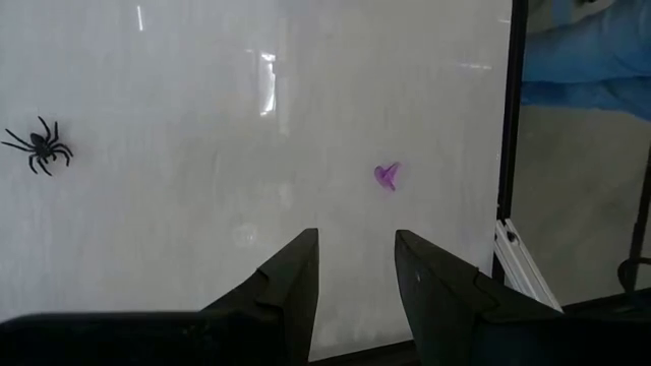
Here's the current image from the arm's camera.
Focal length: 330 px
Q: Which way should the end effector shift to line up with the small black plastic spider, left or right?
A: It's left for the small black plastic spider.
Q: How far must the arm move sideways so the gripper is aligned with the tiny purple trinket?
A: From here, 36 millimetres to the right.
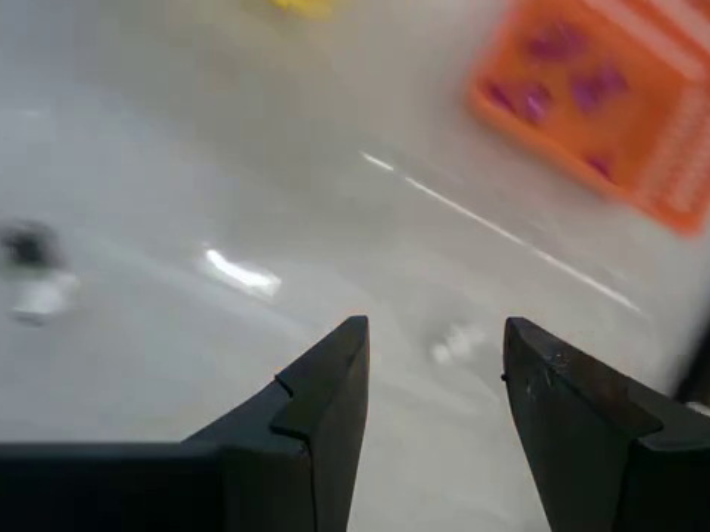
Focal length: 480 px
Q: Which way should the end effector shift to line up with the orange basket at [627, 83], left or right?
A: It's right for the orange basket.
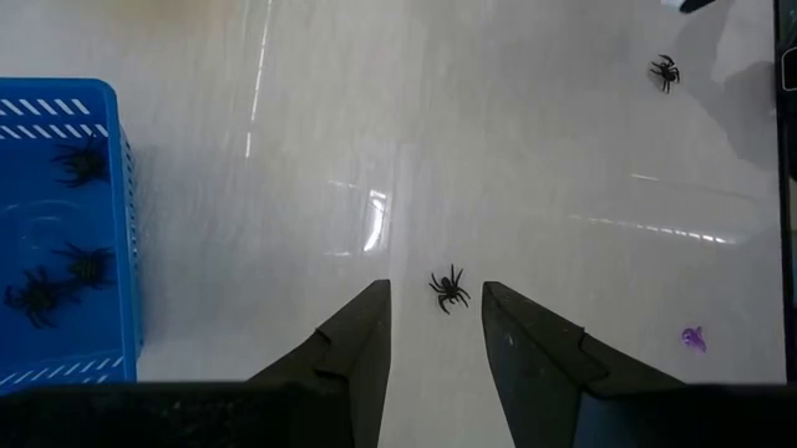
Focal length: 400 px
Q: Which way should the end effector shift to line up with the blue basket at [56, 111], left or right?
A: It's left for the blue basket.
